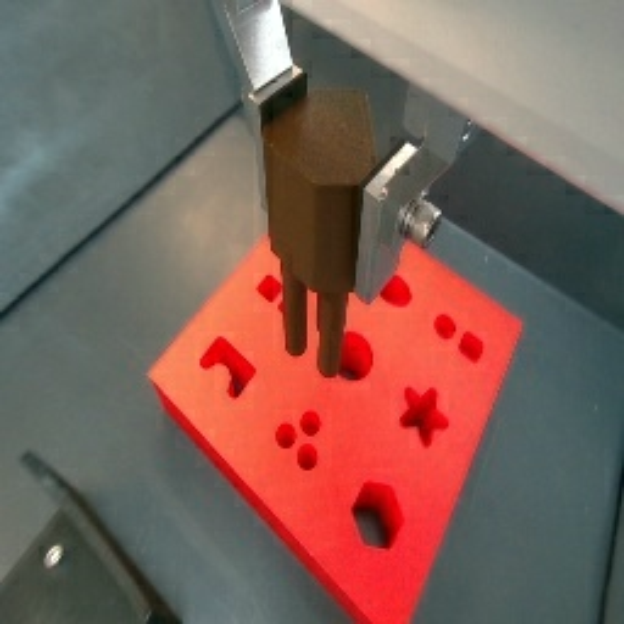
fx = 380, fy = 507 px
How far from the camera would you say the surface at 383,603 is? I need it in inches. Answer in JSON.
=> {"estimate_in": 9.4}
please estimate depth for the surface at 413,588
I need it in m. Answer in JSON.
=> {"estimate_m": 0.242}
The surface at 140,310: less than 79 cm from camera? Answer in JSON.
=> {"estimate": true}
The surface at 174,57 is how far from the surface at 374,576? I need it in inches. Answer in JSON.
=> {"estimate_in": 19.3}
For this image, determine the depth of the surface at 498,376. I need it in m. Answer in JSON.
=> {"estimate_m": 0.312}
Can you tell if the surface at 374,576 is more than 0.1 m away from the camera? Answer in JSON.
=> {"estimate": true}
